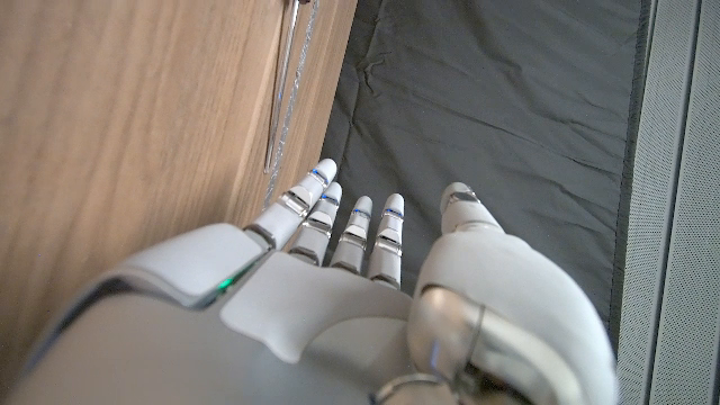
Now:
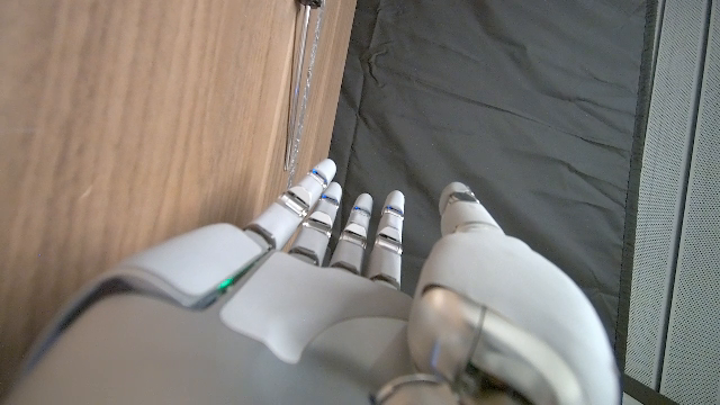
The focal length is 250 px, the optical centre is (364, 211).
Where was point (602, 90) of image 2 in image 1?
[594, 114]
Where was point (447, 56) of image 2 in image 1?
[443, 71]
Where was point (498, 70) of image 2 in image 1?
[494, 87]
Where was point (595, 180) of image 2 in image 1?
[586, 202]
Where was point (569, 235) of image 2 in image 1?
[560, 257]
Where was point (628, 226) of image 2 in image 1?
[618, 250]
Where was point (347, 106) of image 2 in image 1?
[340, 113]
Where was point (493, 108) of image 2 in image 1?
[487, 125]
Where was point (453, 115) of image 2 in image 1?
[448, 129]
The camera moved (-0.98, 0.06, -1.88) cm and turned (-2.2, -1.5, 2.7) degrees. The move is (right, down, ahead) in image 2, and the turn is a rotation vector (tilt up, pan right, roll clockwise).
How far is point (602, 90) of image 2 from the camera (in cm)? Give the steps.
Match in image 1: (594, 114)
Lens distortion: small, but non-square pixels can throw off triangulation
Depth by eye ~ 67.4 cm
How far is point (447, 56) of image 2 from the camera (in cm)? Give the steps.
Match in image 1: (443, 71)
Lens distortion: small, but non-square pixels can throw off triangulation
Depth by eye ~ 62.2 cm
